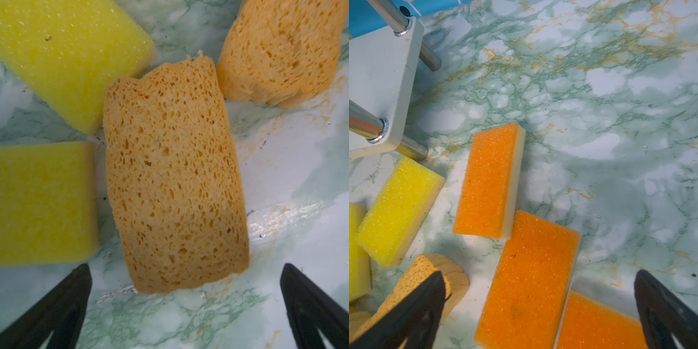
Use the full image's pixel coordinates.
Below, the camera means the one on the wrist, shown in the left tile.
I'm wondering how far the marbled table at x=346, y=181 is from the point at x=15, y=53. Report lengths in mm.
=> 218
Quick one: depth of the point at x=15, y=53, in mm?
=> 114
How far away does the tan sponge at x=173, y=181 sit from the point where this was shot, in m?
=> 0.10
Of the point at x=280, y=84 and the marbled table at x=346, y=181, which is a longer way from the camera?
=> marbled table at x=346, y=181
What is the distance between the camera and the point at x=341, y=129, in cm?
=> 12
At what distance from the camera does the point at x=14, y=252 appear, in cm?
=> 12
